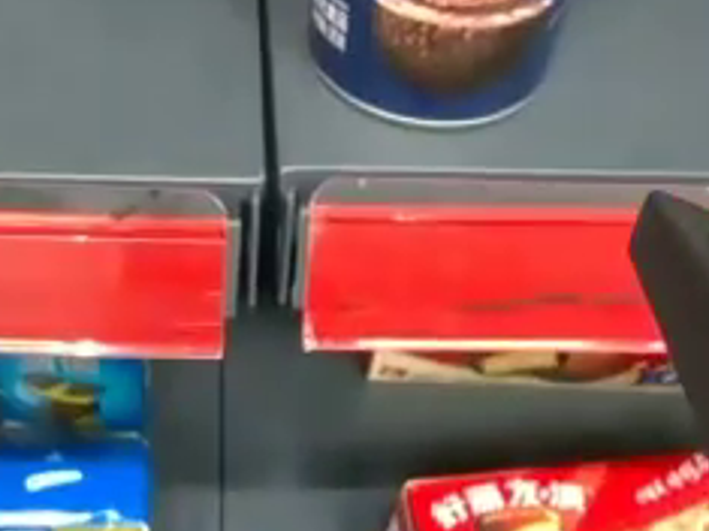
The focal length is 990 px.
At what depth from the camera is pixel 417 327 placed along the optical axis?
0.268 metres

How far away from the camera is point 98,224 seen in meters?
0.242

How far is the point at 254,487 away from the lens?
0.657 meters

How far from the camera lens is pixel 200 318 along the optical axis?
25.7 cm

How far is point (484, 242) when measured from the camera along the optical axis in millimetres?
260

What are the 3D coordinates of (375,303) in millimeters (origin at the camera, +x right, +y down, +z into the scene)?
(4, 10, 264)

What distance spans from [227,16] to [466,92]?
0.250 ft

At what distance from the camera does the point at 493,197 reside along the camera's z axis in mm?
259

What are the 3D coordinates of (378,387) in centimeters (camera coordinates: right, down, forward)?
(1.4, 8.7, 71.3)

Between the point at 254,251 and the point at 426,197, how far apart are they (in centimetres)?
4.6

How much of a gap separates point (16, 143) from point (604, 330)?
0.538ft

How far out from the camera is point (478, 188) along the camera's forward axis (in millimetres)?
257

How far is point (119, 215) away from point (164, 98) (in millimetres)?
40

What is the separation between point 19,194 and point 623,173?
155 millimetres

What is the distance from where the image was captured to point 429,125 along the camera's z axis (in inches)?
10.53

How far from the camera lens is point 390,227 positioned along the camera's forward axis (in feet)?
0.835

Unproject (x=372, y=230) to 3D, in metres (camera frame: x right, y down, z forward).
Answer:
(0.003, -0.009, 0.254)

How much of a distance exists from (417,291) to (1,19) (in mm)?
144
